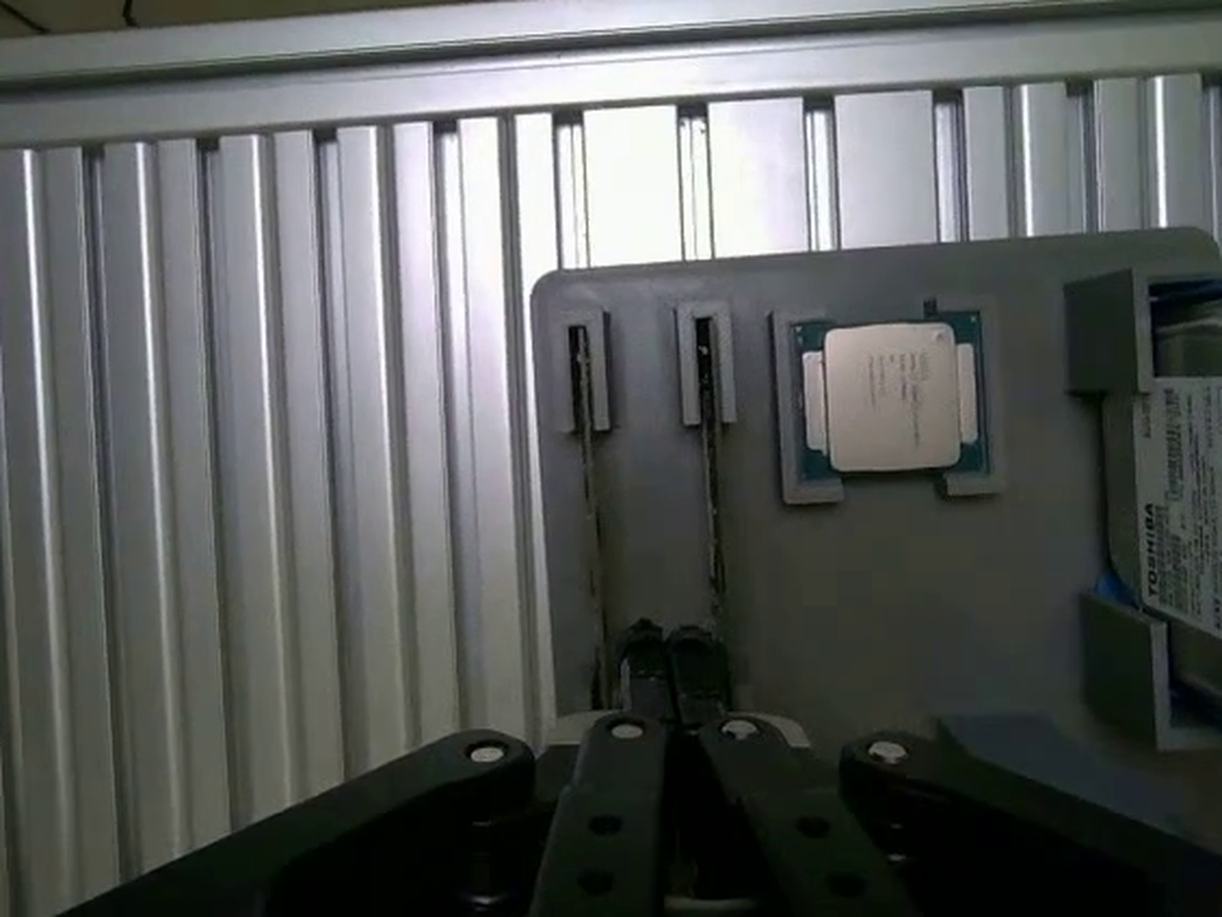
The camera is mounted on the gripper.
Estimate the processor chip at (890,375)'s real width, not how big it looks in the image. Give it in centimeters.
3.8 cm
